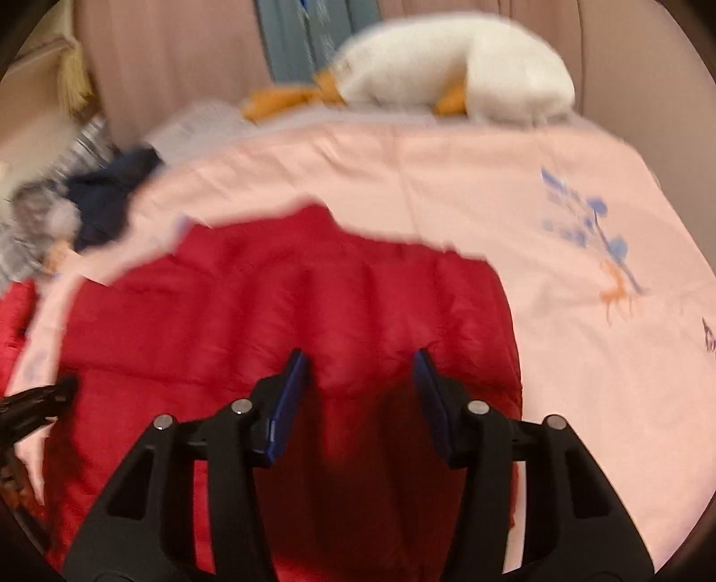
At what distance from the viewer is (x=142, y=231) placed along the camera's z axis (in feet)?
1.337

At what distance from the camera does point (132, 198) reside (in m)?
0.407

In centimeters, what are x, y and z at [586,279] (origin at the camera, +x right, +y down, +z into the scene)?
(20.5, -0.5, 18.6)

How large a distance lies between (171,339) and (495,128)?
1.606 feet

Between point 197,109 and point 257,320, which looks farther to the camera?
point 197,109

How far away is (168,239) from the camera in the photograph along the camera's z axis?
14.02 inches

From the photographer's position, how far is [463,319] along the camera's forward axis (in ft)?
0.425

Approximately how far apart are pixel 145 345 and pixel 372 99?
0.525 m

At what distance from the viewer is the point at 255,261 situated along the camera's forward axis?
22.2cm

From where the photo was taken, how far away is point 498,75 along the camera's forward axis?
295 millimetres

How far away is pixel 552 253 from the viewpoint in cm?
21.4

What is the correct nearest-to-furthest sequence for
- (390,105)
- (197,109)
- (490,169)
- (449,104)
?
(490,169) → (449,104) → (390,105) → (197,109)

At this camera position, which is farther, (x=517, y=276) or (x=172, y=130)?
(x=172, y=130)

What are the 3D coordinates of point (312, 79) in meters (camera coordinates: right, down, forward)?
(-0.182, -0.807, 0.852)

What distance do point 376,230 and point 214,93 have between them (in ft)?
3.796

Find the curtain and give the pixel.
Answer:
[170,49]

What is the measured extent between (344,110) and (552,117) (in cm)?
39.5

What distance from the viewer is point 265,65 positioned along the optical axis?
0.776 meters
